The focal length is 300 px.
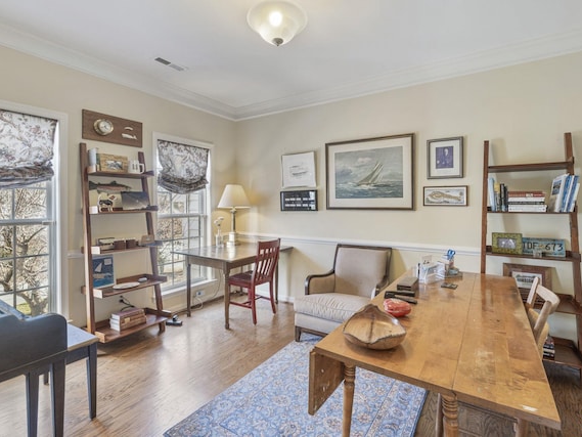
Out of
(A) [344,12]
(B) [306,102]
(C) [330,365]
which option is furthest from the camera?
(B) [306,102]

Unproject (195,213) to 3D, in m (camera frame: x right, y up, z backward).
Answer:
(-1.28, 0.07, -4.10)

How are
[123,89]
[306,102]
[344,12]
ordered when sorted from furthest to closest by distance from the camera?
[306,102]
[123,89]
[344,12]

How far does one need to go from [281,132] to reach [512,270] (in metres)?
3.02

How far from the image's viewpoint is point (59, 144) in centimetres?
273

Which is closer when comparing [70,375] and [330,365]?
[330,365]

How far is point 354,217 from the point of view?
11.7 feet

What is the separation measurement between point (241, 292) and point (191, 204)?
145 centimetres

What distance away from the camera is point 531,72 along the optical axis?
264 centimetres

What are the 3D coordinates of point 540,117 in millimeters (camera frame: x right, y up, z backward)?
(2150, 872, -2598)

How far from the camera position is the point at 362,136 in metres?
3.49

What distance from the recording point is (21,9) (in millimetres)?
2179

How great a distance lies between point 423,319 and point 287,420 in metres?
1.06

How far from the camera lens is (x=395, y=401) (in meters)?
2.02

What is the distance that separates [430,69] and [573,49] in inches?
42.6

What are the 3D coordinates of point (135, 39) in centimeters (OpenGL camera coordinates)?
(-130, 150, -256)

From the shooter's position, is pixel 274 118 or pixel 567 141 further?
pixel 274 118

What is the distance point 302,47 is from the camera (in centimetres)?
268

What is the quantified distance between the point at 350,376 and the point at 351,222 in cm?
247

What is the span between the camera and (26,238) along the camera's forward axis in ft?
8.62

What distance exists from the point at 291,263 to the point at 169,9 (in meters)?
2.96

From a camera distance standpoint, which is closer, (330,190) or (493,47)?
(493,47)

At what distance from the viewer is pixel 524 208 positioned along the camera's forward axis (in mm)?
2471
